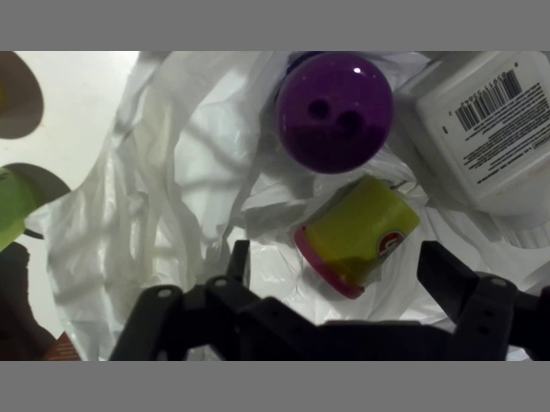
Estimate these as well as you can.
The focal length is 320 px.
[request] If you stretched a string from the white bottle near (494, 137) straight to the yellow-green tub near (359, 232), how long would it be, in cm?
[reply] Looks like 7.4 cm.
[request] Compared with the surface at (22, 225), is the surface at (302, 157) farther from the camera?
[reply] nope
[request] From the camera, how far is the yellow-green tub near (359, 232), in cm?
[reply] It's 16.0 cm away.
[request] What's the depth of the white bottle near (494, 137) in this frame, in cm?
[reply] I'd say 14.3 cm.
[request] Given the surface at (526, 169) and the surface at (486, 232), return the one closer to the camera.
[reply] The closer one is the surface at (526, 169).
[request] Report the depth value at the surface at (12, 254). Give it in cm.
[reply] Its depth is about 21.0 cm.
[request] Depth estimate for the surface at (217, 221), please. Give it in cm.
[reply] I'd estimate 16.1 cm.
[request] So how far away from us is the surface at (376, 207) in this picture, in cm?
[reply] About 15.9 cm.
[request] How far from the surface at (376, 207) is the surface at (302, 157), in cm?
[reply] My estimate is 5.6 cm.
